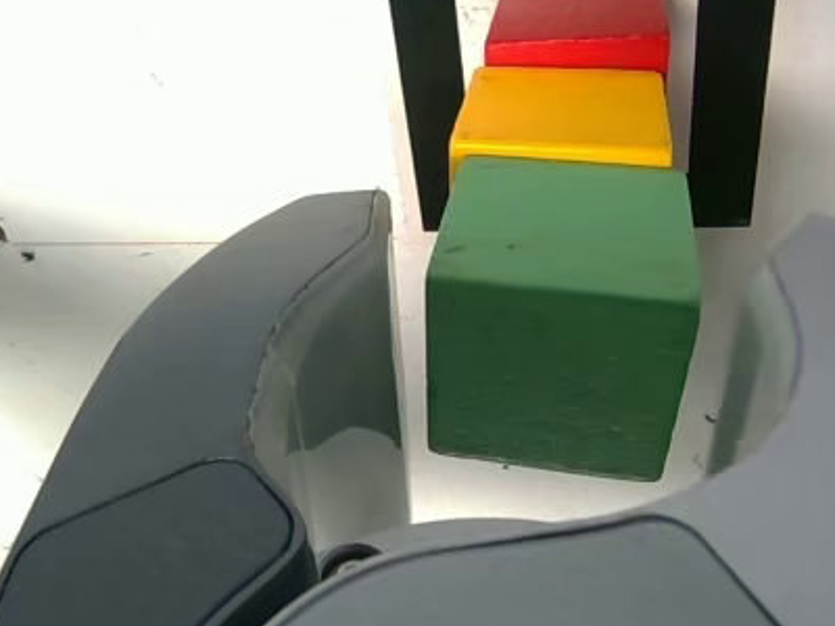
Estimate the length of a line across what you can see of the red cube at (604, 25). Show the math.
Actual size ≈ 4.0 cm
Endpoints: (493, 19), (666, 29)
Size in the image = √((666 - 493)² + (29 - 19)²) = 173 px
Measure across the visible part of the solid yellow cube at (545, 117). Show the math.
Actual size ≈ 4.0 cm
Endpoints: (457, 123), (667, 111)
Size in the image = √((667 - 457)² + (123 - 111)²) = 210 px
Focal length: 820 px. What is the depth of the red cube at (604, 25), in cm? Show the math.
Depth = focal length × actual size / size in the image = 820 × 4.0 / 173 = 19.0 cm
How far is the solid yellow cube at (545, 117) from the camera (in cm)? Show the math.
Depth = focal length × actual size / size in the image = 820 × 4.0 / 210 = 15.6 cm
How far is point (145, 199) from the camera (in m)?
0.280
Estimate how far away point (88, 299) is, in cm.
31.5
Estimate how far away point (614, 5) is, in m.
0.193
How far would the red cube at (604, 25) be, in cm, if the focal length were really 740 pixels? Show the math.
Depth = focal length × actual size / size in the image = 740 × 4.0 / 173 = 17.1 cm
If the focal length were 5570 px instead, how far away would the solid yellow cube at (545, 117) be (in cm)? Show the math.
Depth = focal length × actual size / size in the image = 5570 × 4.0 / 210 = 106.1 cm
